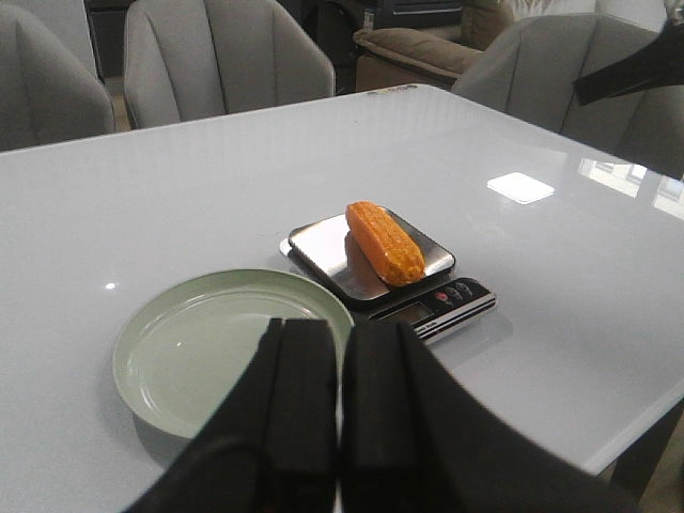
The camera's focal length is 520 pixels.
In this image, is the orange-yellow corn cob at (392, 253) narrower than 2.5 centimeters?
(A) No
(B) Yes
A
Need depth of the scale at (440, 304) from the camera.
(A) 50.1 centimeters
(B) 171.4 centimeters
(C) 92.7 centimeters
A
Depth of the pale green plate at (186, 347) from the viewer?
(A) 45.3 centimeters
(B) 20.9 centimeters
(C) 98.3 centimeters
A
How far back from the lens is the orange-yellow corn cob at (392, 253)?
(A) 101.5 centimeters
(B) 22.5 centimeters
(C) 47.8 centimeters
C
